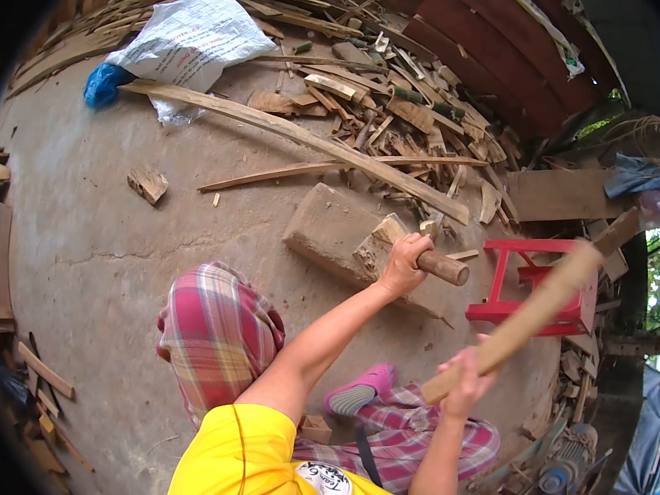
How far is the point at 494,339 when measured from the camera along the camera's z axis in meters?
0.244

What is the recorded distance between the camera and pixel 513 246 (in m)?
0.821

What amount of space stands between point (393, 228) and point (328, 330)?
0.314m

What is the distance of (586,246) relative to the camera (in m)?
0.176

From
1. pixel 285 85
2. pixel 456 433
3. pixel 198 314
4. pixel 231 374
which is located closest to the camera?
pixel 198 314

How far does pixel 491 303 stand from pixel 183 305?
934mm

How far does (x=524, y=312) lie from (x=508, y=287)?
3.640ft

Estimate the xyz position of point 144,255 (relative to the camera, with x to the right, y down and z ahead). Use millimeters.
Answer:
(-489, 17, 530)

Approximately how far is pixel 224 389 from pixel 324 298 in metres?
0.478

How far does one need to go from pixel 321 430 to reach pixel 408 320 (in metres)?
0.448

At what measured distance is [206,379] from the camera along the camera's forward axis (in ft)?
0.678

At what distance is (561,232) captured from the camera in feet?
3.528

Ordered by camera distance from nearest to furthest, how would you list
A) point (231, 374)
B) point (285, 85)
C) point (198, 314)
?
point (198, 314)
point (231, 374)
point (285, 85)

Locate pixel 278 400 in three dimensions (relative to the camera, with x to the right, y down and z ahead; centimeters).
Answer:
(-5.8, 16.2, 23.0)

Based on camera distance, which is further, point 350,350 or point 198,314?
point 350,350

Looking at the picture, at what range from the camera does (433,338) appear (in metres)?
0.798

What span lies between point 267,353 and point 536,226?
1507mm

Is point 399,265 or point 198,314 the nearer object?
point 198,314

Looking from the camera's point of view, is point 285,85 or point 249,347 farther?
point 285,85

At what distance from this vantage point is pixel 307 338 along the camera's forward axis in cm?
32.8

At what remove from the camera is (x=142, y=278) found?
52.4 cm

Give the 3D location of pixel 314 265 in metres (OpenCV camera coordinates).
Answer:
(-0.042, 0.048, 0.681)

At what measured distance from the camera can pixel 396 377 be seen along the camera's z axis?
2.385 ft
